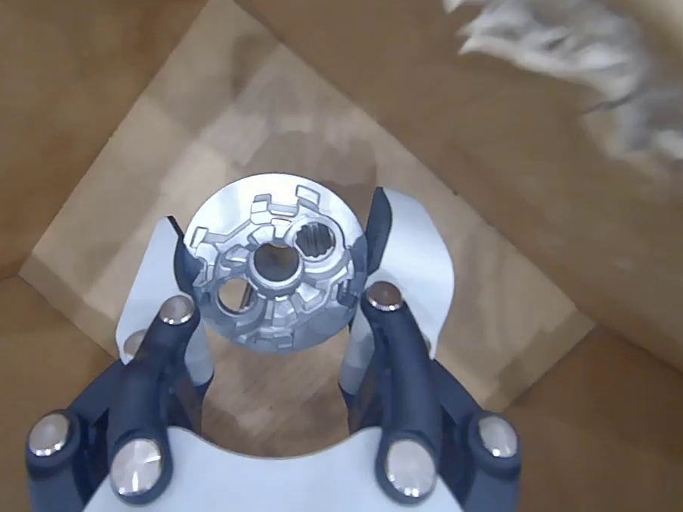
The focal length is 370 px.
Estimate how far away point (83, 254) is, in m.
0.229
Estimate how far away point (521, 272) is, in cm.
20.6
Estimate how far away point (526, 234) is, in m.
0.163
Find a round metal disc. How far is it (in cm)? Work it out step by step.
Location: (271, 274)
Edge pixels: (265, 174), (290, 350)
Size in pixels = √((290 - 265)² + (350 - 174)²) = 178 px
True size ≈ 5.2 cm
Depth = focal length · true size / size in pixels = 370 · 5.2 / 178 = 10.8 cm
